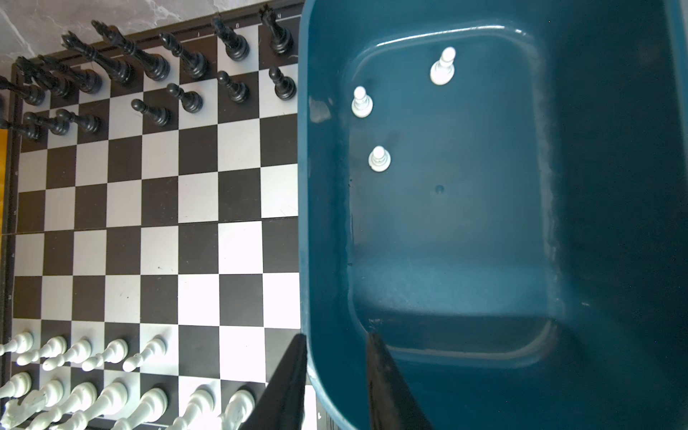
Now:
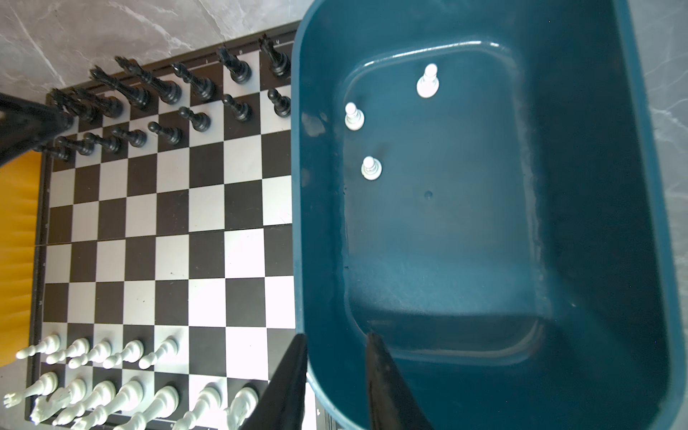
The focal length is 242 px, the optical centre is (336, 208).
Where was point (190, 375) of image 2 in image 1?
[180, 377]
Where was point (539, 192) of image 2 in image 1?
[556, 190]
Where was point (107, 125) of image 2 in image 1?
[84, 102]
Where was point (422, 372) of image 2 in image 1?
[430, 374]
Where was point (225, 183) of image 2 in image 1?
[219, 170]
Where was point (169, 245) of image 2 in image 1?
[156, 237]
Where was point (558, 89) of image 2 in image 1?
[585, 80]
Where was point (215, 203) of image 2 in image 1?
[208, 192]
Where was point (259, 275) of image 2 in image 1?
[256, 271]
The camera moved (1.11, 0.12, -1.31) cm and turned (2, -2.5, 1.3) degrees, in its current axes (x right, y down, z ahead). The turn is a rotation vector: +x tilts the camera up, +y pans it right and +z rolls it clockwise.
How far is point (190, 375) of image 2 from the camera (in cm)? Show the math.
In image 1: (180, 377)
Lens distortion: small, but non-square pixels can throw off triangulation
Estimated depth ≈ 19.6 cm
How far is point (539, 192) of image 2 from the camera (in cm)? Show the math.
In image 1: (556, 190)
Lens distortion: small
Without the rotation = (556, 190) rotated by (-2, 2.5, -1.3) degrees = (575, 193)
Disparity in x = 575 − 539 = 36 px
Pixels from centre = 575 − 336 = 239 px
Depth = (focal length × move right − pixels from centre × move ahead) ÷ disparity = (242 × 1.11 − 239 × (-1.31)) ÷ 36 = (268.62 − (-313.09)) ÷ 36 = 581.71 ÷ 36 = 16.2 cm
